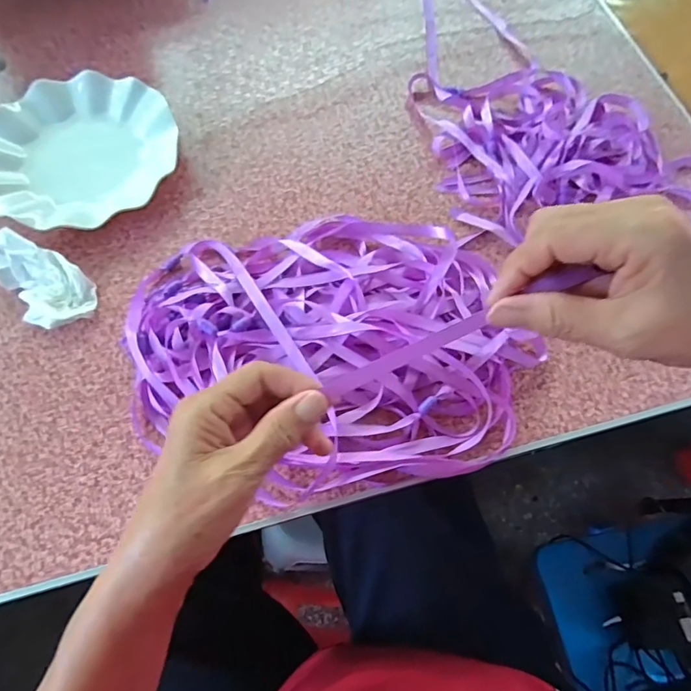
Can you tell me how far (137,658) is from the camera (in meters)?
0.249

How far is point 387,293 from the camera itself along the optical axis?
425mm

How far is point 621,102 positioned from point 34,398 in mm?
636

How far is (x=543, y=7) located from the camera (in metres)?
0.608

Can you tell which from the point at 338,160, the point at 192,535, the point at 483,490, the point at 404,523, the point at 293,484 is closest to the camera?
the point at 192,535

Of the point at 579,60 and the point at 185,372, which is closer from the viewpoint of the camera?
the point at 185,372

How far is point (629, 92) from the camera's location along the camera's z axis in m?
0.553

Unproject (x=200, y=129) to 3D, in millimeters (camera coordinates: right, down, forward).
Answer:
(-150, -220, 503)

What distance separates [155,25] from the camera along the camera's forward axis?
56.1 cm

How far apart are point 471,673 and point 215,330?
32.9 cm

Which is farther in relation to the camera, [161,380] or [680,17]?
[680,17]

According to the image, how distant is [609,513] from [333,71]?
40.67 inches

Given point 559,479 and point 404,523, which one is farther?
point 559,479

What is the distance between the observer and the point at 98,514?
0.350 m

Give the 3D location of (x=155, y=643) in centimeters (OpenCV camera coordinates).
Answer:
(-10.5, 16.4, 25.9)

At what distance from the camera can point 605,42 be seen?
0.592m

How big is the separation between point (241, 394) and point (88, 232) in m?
0.283

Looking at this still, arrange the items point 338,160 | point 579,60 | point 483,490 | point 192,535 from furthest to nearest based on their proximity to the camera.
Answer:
point 483,490 > point 579,60 > point 338,160 > point 192,535

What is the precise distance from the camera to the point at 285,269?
421 millimetres

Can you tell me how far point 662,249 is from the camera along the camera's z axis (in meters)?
0.221

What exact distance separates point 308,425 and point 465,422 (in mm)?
176

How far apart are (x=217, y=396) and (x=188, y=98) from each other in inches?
15.93

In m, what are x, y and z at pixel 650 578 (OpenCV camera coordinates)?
(0.384, 0.295, 0.627)
